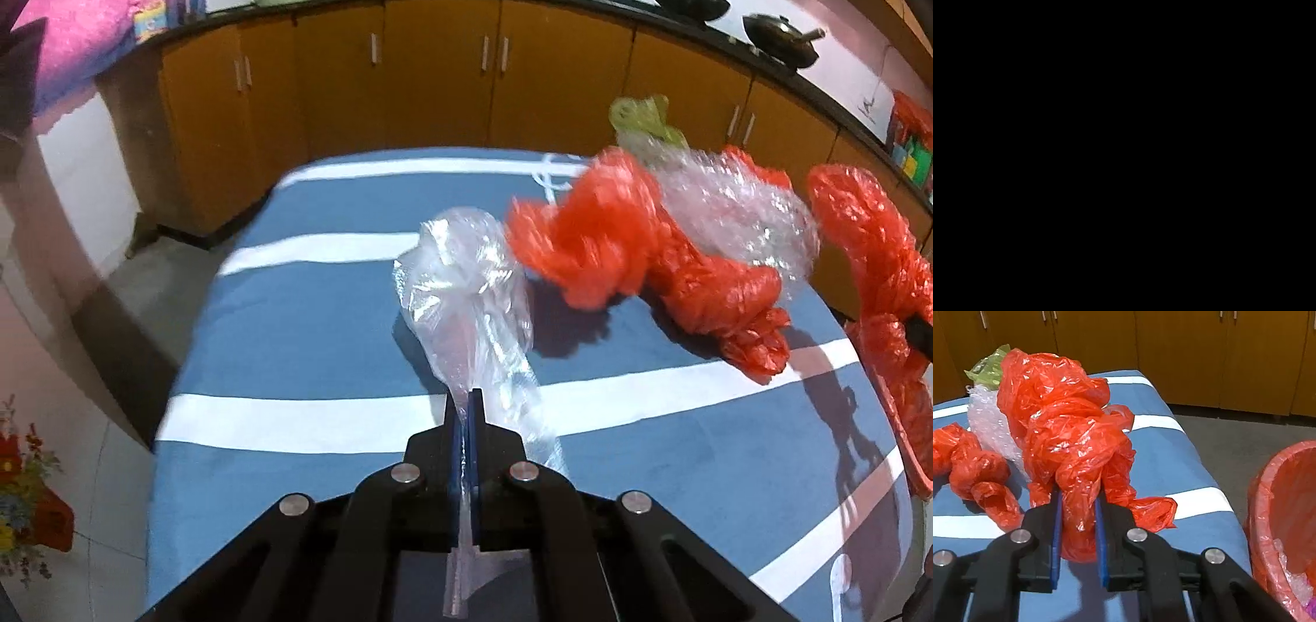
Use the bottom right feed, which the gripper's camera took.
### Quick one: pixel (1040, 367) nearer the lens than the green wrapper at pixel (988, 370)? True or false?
True.

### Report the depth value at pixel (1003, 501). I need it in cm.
21.0 cm.

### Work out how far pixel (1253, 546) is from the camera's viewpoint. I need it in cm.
20.4 cm.

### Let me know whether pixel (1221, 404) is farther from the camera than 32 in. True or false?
True.

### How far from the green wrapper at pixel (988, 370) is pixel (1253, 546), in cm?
37.1 cm.

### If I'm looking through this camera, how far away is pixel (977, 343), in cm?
111.5 cm.

